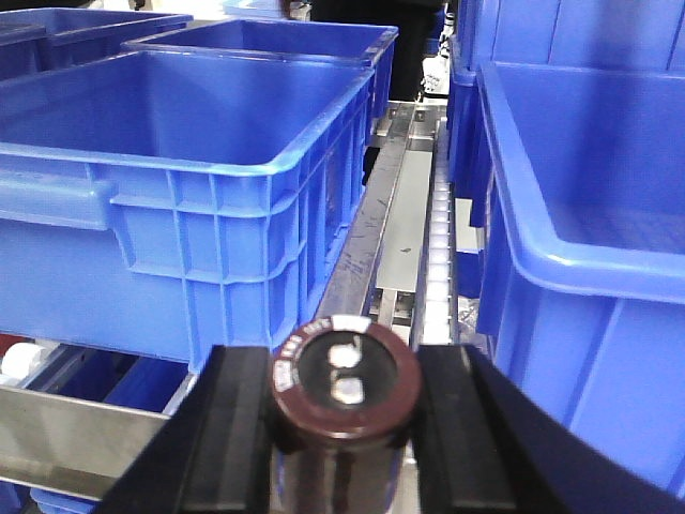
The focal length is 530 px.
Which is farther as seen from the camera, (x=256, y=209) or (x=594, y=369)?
(x=256, y=209)

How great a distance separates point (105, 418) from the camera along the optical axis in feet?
1.109

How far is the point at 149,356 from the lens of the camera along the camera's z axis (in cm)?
38.7

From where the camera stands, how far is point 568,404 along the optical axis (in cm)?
28.0

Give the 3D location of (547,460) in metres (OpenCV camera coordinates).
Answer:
(0.027, 0.030, 0.073)

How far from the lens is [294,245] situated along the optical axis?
0.367 m

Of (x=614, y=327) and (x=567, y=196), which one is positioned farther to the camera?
(x=567, y=196)

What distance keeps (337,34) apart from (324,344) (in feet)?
3.279

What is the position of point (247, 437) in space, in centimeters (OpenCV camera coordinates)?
(-1.5, 3.1, 8.4)

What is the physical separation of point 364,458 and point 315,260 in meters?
0.360

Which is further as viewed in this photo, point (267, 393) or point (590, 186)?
point (590, 186)

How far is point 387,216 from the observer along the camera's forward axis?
59.6cm

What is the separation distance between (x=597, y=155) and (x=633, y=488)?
0.662 metres

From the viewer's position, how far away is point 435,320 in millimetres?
483

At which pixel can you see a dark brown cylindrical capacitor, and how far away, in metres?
(345, 379), 0.098 metres

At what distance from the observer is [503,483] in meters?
0.079

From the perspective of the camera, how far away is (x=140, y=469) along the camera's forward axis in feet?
0.247

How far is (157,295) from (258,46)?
2.643 feet

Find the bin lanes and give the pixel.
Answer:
[409,220]
